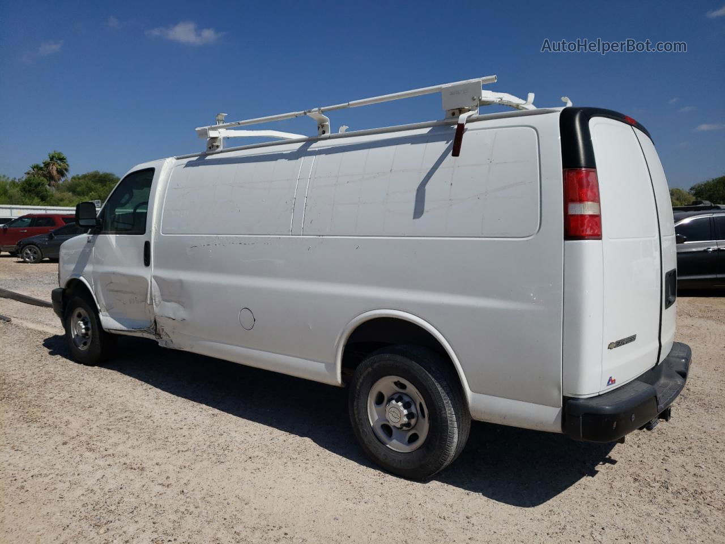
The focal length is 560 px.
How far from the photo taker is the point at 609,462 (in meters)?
4.00

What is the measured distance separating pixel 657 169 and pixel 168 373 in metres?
5.22

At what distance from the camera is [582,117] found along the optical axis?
126 inches

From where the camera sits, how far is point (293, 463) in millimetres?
4008

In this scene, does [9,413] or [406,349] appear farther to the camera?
[9,413]

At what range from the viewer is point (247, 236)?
4621 millimetres

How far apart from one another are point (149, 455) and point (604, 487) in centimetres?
317

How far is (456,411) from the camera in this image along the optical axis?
3.50 metres

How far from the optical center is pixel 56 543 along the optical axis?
9.88 ft

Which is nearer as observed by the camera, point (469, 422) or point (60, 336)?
point (469, 422)

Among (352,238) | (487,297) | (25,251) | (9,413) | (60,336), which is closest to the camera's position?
(487,297)

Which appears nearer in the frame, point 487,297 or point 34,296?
point 487,297

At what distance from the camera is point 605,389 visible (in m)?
3.14

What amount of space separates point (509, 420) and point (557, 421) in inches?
11.8

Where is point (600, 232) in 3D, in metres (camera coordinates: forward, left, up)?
(3.04, -1.29, 0.22)

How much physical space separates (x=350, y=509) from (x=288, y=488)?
483 millimetres

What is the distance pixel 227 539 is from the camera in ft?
10.0

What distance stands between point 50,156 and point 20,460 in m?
67.8

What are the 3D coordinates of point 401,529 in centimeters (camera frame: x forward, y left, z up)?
(316, -22, -145)

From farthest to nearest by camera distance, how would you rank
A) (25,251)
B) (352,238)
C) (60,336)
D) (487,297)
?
(25,251) → (60,336) → (352,238) → (487,297)

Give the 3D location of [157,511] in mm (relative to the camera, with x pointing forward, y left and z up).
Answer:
(3332, 1224, -1430)

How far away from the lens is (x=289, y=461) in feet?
13.2

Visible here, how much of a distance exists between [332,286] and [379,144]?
3.48ft
